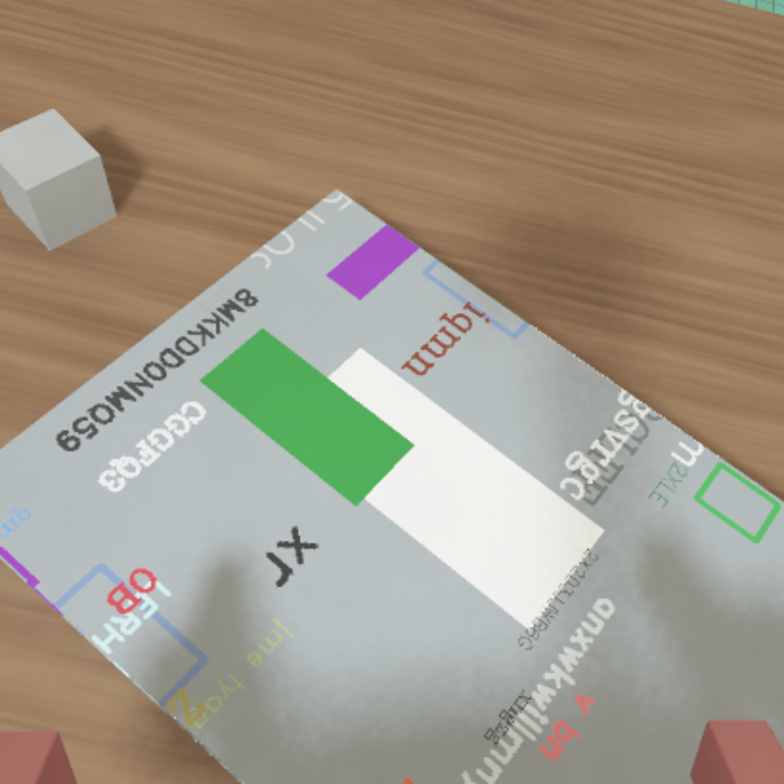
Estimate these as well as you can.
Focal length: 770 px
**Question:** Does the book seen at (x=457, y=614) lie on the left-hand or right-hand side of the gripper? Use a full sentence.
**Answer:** The book seen at (x=457, y=614) lies to the gripper's right.

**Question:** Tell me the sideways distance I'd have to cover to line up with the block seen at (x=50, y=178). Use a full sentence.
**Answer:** For the fingers to line up with the block seen at (x=50, y=178), the hand should shift 10.0 cm left.

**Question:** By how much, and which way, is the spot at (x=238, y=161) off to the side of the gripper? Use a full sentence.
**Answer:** The left-right offset of the spot at (x=238, y=161) with respect to the end effector is 5.2 cm left.

